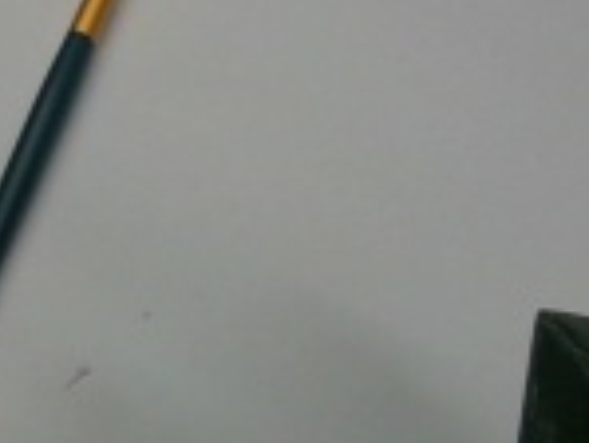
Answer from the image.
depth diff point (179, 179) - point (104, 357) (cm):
2.6
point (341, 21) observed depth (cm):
22.5
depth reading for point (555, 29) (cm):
23.1
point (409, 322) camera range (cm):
17.9
